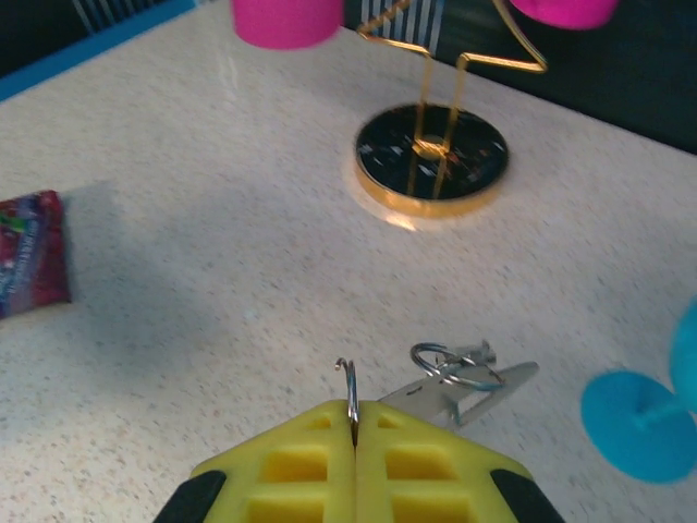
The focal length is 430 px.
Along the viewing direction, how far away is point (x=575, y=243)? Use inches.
15.0
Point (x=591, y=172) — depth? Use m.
0.435
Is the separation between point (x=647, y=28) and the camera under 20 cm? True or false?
False.
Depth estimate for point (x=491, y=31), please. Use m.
0.498
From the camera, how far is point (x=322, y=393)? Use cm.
30.5
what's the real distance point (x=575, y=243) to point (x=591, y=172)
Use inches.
4.1
